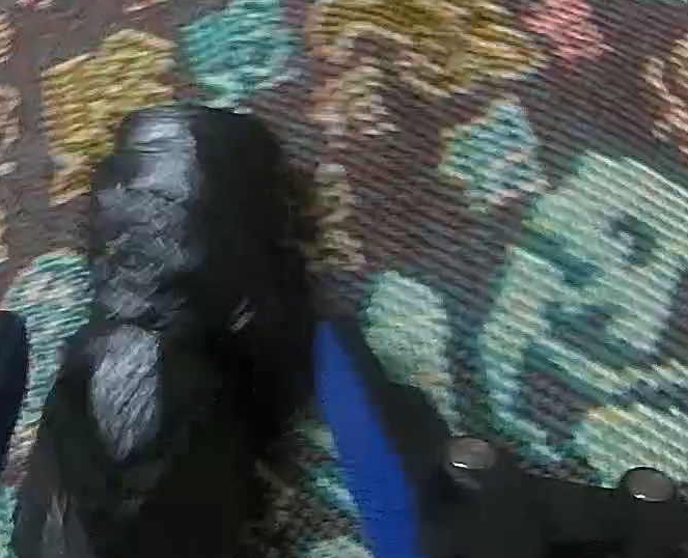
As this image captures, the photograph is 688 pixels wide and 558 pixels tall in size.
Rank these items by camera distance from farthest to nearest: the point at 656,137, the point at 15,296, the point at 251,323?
1. the point at 15,296
2. the point at 656,137
3. the point at 251,323

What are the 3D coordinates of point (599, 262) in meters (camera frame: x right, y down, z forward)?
(0.065, -0.002, 0.155)

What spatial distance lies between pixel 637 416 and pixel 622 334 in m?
0.021

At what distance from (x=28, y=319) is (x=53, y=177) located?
0.163 ft

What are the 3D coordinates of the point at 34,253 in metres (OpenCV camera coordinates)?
(-0.100, -0.006, 0.194)

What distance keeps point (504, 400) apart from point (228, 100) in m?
0.119

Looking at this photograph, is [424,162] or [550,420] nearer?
[550,420]

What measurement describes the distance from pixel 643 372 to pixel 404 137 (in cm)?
9.0

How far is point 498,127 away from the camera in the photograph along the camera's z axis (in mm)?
169

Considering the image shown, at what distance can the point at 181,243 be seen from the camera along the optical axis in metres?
0.132

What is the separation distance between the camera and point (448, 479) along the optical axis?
8.6 cm

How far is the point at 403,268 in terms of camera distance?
0.547 feet

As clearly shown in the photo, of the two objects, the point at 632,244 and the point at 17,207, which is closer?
the point at 632,244

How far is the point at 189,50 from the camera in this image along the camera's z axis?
0.648 feet

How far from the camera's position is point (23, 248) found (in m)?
0.195

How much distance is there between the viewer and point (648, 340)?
0.149 meters

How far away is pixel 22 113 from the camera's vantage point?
8.23 inches
